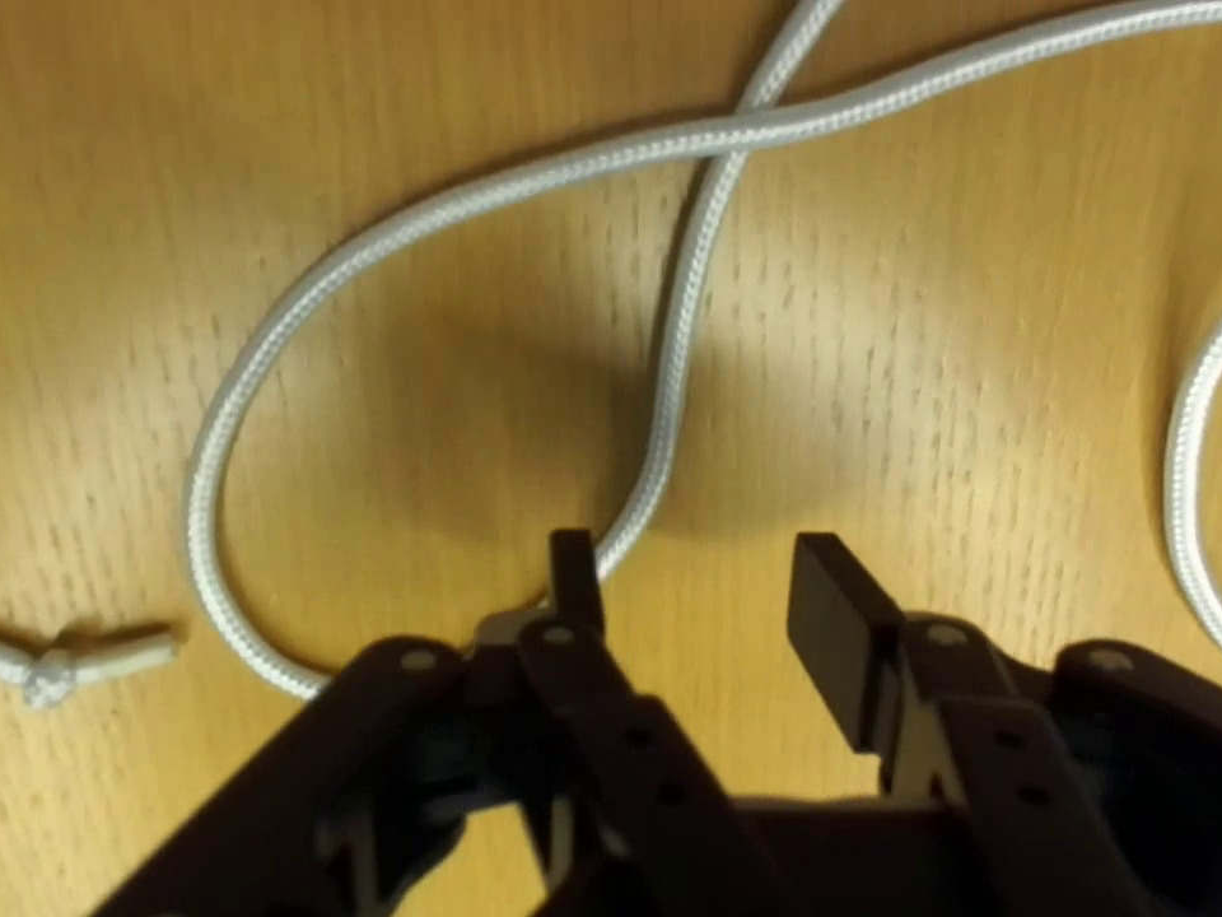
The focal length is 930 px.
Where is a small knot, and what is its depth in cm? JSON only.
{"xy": [51, 676], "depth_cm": 18.7}
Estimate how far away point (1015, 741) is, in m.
0.096
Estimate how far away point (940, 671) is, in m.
0.118
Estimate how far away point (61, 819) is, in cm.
21.1
